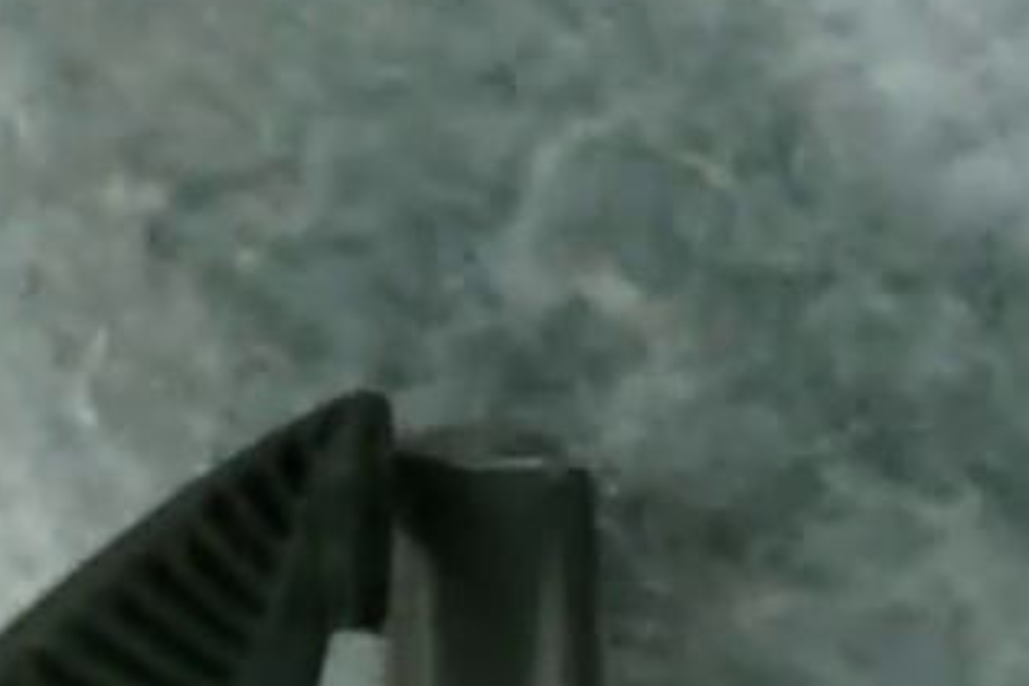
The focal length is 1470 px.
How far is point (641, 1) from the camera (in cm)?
12.6
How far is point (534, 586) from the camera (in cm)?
11.7
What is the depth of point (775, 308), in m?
0.124
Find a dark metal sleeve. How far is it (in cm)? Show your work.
Position in the image: (494, 658)
Edge pixels: (391, 661), (600, 654)
Size in the image = sqrt((600 - 391)^2 + (661 - 654)^2) = 209 px
True size ≈ 1.7 cm
Depth = focal length * true size / size in the image = 1470 * 1.7 / 209 = 12.0 cm
